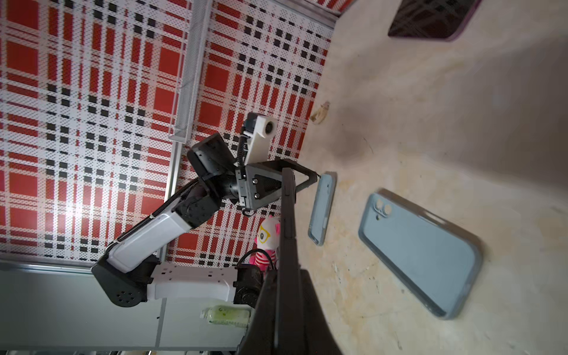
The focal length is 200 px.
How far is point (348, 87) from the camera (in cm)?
47.1
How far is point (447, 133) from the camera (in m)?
0.220
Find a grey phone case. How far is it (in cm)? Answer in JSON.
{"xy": [429, 252], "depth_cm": 21.2}
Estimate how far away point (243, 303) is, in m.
0.488
